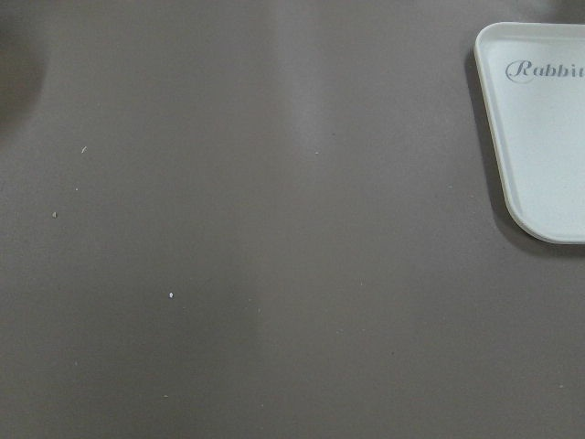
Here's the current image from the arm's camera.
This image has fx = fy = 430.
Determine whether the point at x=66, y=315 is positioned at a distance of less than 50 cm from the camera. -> Yes
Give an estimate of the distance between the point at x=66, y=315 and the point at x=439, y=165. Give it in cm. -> I'd say 30.1 cm.
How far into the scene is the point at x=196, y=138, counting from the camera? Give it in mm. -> The point at x=196, y=138 sits about 354 mm away.
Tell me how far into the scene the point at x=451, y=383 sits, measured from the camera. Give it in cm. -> Looks like 27.6 cm.
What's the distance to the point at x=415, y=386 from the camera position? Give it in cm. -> Somewhere near 27.5 cm.
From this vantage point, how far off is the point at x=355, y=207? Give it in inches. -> Roughly 12.9 in.
